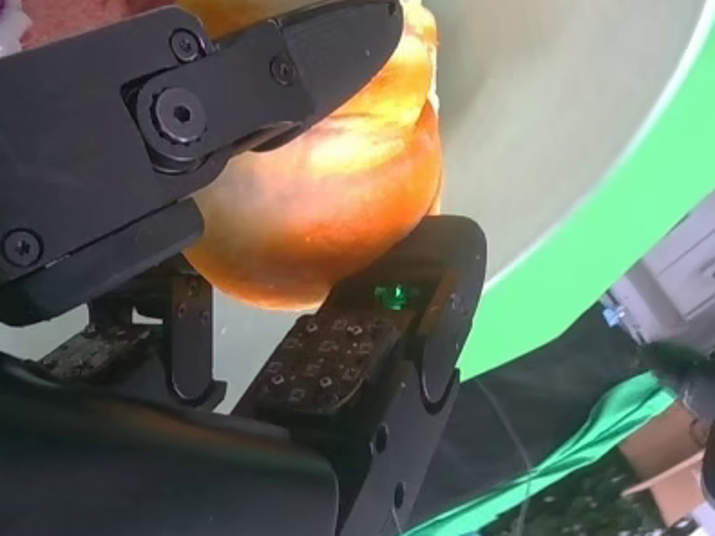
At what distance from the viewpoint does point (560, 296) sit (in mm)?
658

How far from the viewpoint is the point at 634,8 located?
0.169 m

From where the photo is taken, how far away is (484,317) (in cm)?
59.0

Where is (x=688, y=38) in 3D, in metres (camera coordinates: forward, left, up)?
(0.161, -0.076, 0.052)

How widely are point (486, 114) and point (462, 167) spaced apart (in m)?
0.018

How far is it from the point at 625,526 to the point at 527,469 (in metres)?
3.540

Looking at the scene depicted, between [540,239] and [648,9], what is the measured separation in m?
0.073

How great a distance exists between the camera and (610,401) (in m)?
1.145

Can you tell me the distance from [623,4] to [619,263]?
528mm

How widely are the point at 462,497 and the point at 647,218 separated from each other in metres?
0.547

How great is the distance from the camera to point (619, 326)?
1242mm

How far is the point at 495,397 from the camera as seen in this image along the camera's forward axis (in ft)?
3.567

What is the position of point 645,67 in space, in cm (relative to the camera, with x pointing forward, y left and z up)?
(17.4, -7.1, 4.9)

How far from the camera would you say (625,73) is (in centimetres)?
17.9

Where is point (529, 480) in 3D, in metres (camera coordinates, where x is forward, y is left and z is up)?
(1.064, -0.261, -0.324)

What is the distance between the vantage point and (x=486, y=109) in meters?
0.221

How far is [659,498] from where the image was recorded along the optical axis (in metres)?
2.231
